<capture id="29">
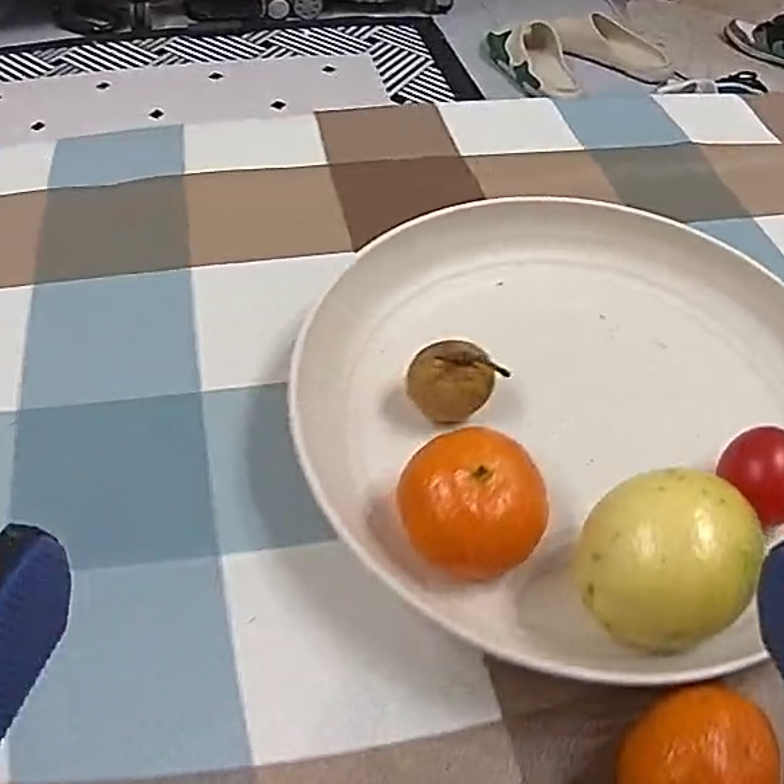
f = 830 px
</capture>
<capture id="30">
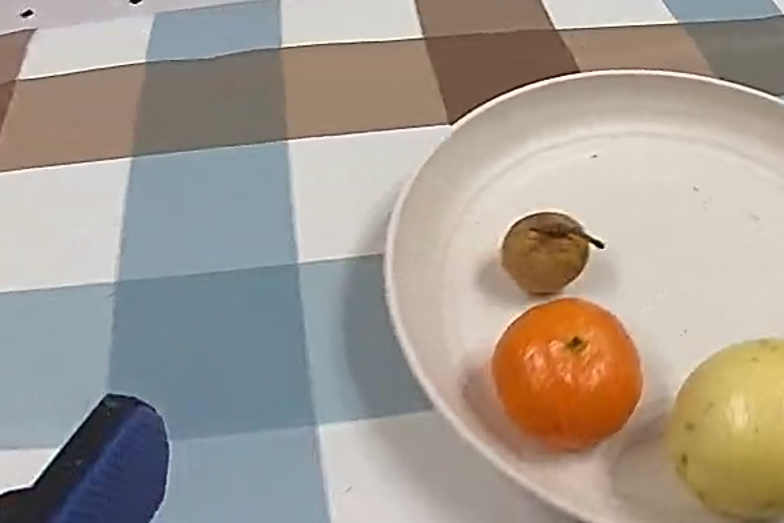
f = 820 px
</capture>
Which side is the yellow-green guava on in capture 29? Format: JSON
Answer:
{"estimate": "right"}
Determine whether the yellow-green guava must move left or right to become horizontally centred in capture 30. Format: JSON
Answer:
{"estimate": "left"}
